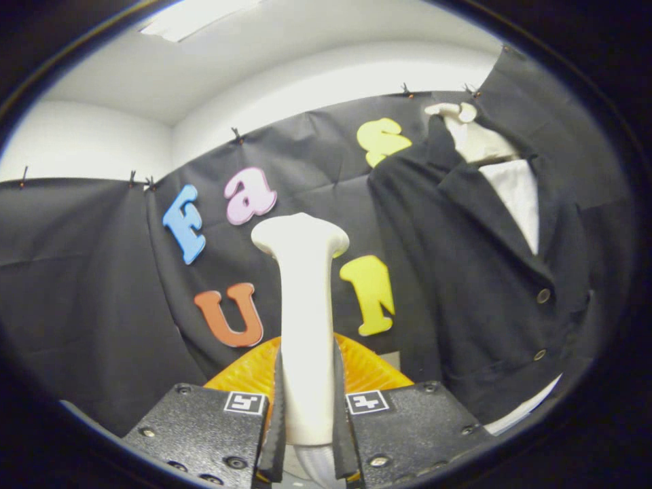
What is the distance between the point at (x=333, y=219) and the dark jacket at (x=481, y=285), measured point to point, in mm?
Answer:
Somewhere around 555 millimeters.
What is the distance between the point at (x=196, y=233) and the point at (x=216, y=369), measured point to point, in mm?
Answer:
Somewhere around 697 millimeters.
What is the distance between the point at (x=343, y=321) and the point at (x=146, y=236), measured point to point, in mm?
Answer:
Somewhere around 932 millimeters.
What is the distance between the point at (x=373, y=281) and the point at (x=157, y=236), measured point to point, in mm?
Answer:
Somewhere around 912 millimeters.
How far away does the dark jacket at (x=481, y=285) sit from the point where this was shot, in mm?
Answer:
I'd estimate 205 millimeters.
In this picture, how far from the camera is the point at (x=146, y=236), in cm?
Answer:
Approximately 73.5 centimeters.
